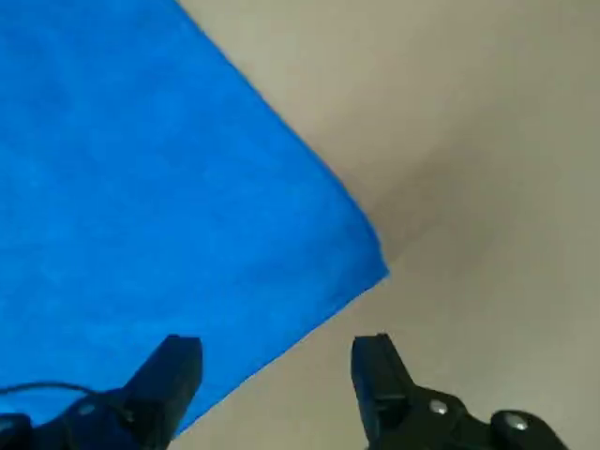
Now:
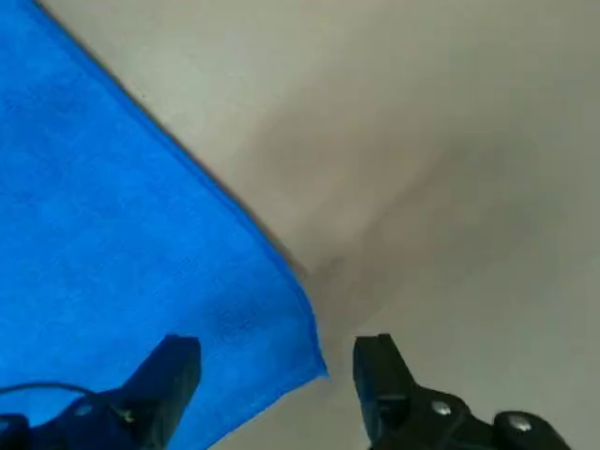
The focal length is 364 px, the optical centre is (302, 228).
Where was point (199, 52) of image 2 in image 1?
[313, 80]
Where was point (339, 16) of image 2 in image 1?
[398, 60]
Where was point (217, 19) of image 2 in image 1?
[325, 61]
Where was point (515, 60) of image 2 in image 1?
[501, 86]
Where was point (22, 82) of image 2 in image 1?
[205, 98]
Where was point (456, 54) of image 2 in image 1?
[466, 83]
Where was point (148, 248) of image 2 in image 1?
[271, 202]
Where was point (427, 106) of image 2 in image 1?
[448, 113]
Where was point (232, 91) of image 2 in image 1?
[332, 104]
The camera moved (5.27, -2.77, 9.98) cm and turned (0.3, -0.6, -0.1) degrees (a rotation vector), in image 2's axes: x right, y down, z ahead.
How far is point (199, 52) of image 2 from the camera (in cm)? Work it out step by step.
In image 1: (313, 80)
Lens distortion: small
Without the rotation = (313, 80) rotated by (-0.3, 0.6, 0.1) degrees = (317, 82)
Parallax in x = 317 − 199 = 118 px
Pixels from centre = 317 − 302 = 15 px
Depth = (focal length × move right − pixels from centre × move ahead) / parallax = (364 × 5.27 − 15 × 9.98) / 118 = (1918.28 − 149.7) / 118 = 1768.58 / 118 = 15.0 cm
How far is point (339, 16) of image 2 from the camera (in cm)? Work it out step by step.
In image 1: (398, 60)
Lens distortion: small
Without the rotation = (398, 60) rotated by (-0.3, 0.6, 0.1) degrees = (402, 62)
Parallax in x = 402 − 339 = 63 px
Pixels from centre = 402 − 302 = 100 px
Depth = (focal length × move right − pixels from centre × move ahead) / parallax = (364 × 5.27 − 100 × 9.98) / 63 = (1918.28 − 998) / 63 = 920.28 / 63 = 14.6 cm
